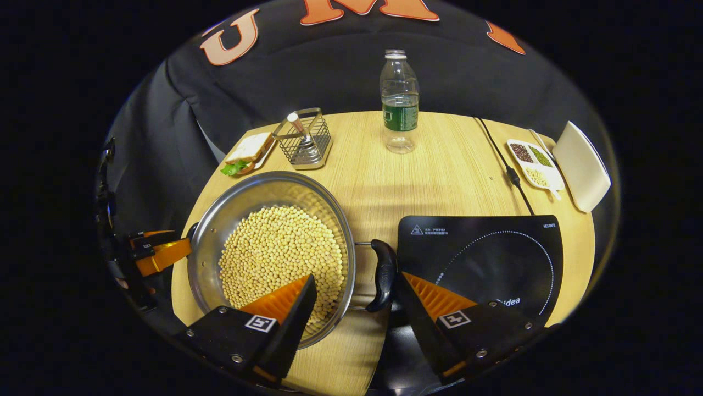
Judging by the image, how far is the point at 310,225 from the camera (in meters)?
0.22

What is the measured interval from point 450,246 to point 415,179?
0.14 m

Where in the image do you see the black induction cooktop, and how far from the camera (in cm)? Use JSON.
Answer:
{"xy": [483, 258], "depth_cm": 13.1}

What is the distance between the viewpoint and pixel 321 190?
180mm

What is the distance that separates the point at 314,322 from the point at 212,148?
29.92 inches

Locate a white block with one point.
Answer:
[581,165]

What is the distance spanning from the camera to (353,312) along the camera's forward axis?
0.529 ft

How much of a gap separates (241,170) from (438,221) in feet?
1.24

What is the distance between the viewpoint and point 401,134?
0.25 meters

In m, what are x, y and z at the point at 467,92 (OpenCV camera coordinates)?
(0.313, -0.337, 0.302)

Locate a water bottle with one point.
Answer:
[399, 102]

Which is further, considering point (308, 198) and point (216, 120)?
point (216, 120)

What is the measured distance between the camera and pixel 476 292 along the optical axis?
11.3 cm

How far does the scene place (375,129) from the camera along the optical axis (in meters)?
0.34

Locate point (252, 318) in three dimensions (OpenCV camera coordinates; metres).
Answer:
(-0.052, 0.069, 0.060)

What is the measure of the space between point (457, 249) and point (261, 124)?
2.113 ft

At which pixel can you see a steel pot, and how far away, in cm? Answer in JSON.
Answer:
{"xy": [263, 190], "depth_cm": 22.5}

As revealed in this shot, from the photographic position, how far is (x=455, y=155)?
26.2 centimetres

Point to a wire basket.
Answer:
[305,137]

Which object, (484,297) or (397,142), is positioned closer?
(484,297)

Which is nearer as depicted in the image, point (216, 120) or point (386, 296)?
point (386, 296)

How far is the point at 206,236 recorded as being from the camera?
19.5 cm

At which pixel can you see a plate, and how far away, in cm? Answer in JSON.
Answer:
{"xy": [261, 161], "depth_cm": 33.9}
